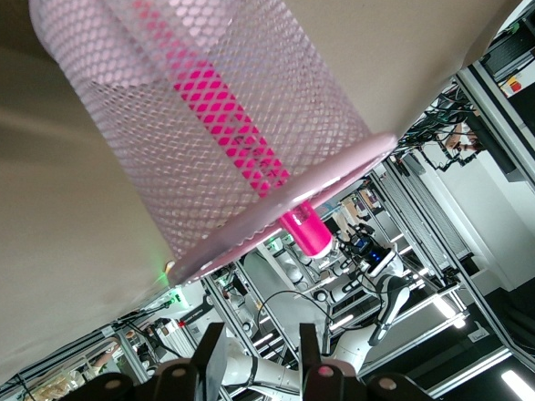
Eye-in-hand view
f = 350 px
How far above or below the gripper's pointing line is the pink marker seen at (x=221, y=120) in the wrist camera image? -> up 3.6 inches
How much lateral travel brings the tool tip in line with the pink cup seen at (x=137, y=97)? -> left 1.2 inches
Is moving up or moving down in the wrist cam view what aims the gripper at the pink cup seen at (x=137, y=97)? -> up
